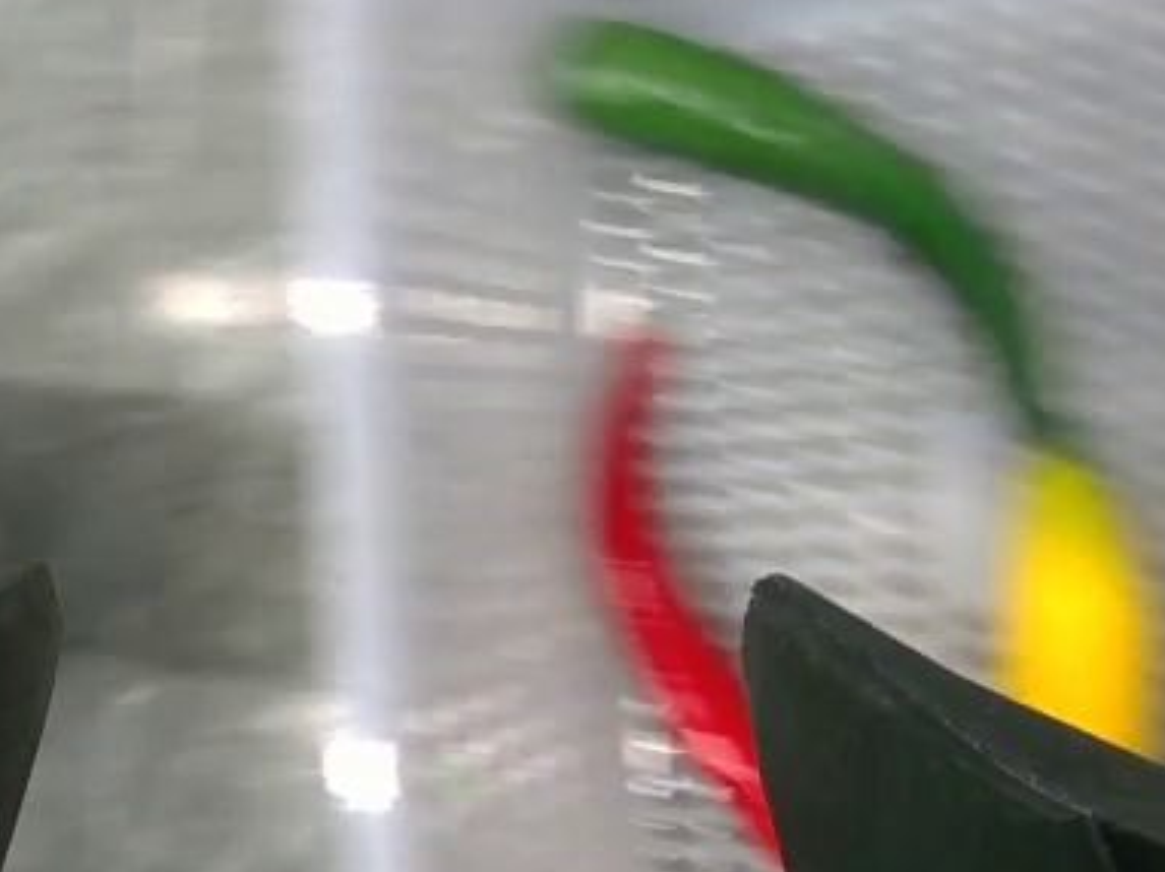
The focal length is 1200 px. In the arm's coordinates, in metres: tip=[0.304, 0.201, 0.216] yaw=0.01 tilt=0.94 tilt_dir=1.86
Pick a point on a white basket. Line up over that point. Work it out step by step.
White basket: pixel (349, 339)
Going straight down, the gripper lands at: (672, 532)
Error right in the image ~ -0.051 m
Error up in the image ~ 0.044 m
Image right, in the arm's axes = (cos(yaw), sin(yaw)) = (cos(0.01), sin(0.01)) = (1.000, 0.010)
Image up, in the arm's axes = (-sin(yaw), cos(yaw)) = (-0.010, 1.000)
Move = error right * image right + error up * image up = -0.051 * (1.000, 0.010) + 0.044 * (-0.010, 1.000) = (-0.051, 0.043) m
New position = tip + move = (0.304, 0.201) + (-0.051, 0.043) = (0.253, 0.244) m
Length of the move = sqrt((-0.051)**2 + 0.043**2) = 0.067 m
Lined up before moving (within 0.02 m)? 0.067 >= 0.02, so no
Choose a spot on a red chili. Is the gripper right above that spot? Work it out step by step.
Red chili: pixel (654, 583)
Going straight down, the gripper lands at: (672, 532)
Error right in the image ~ -0.002 m
Error up in the image ~ -0.013 m
Image right, in the arm's axes = (cos(yaw), sin(yaw)) = (cos(0.01), sin(0.01)) = (1.000, 0.010)
Image up, in the arm's axes = (-sin(yaw), cos(yaw)) = (-0.010, 1.000)
Move = error right * image right + error up * image up = -0.002 * (1.000, 0.010) + (-0.013) * (-0.010, 1.000) = (-0.002, -0.013) m
New position = tip + move = (0.304, 0.201) + (-0.002, -0.013) = (0.302, 0.188) m
Length of the move = sqrt((-0.002)**2 + (-0.013)**2) = 0.013 m
Lined up (within 0.02 m)? 0.013 < 0.02, so yes
